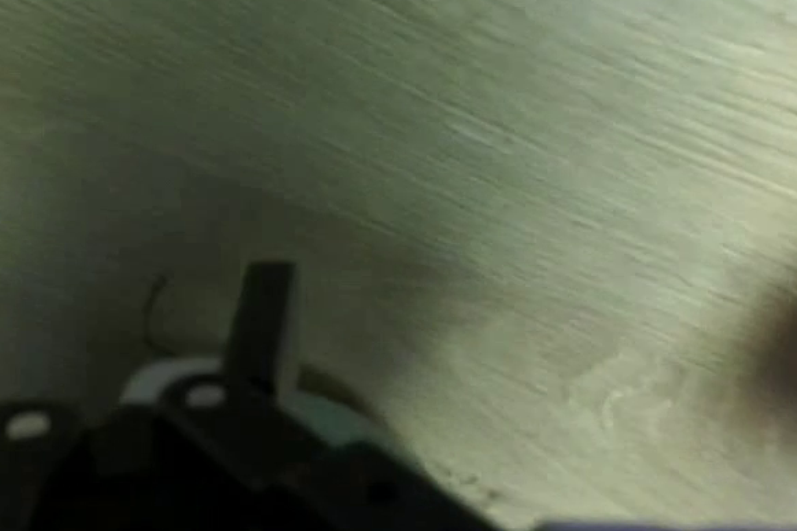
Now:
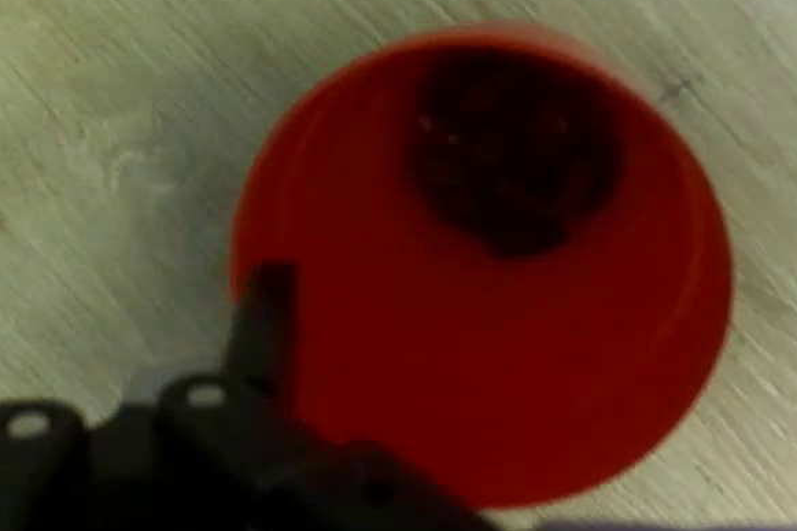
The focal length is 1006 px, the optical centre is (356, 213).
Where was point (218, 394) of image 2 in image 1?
on the gripper
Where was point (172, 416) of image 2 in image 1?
on the gripper
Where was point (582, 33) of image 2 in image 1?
out of view
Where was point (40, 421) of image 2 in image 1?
on the gripper
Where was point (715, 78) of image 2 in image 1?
out of view
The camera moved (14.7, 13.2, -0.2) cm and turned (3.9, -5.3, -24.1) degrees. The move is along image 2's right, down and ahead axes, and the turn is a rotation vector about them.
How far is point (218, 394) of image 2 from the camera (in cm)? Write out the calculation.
Same point in image 1: it moves with the camera, so can't triangulate
Depth by eye ≈ 11.6 cm
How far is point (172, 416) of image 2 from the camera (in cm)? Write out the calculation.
Same point in image 1: it moves with the camera, so can't triangulate
Depth by eye ≈ 11.2 cm
